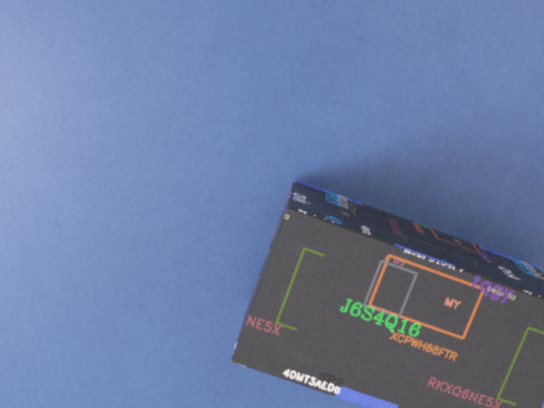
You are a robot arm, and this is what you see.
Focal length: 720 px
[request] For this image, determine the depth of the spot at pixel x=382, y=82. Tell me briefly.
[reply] Approximately 31.2 centimeters.
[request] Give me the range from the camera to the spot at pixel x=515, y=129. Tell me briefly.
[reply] Somewhere near 31.2 centimeters.
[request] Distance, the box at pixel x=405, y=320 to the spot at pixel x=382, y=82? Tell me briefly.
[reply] About 10.7 centimeters apart.
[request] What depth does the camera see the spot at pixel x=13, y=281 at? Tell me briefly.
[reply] Somewhere near 34.1 centimeters.
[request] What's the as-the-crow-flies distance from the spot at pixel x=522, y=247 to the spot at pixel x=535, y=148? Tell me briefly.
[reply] About 4.6 centimeters.
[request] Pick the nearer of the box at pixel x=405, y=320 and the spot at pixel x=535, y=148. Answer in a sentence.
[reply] Pretty sure it's the box at pixel x=405, y=320.
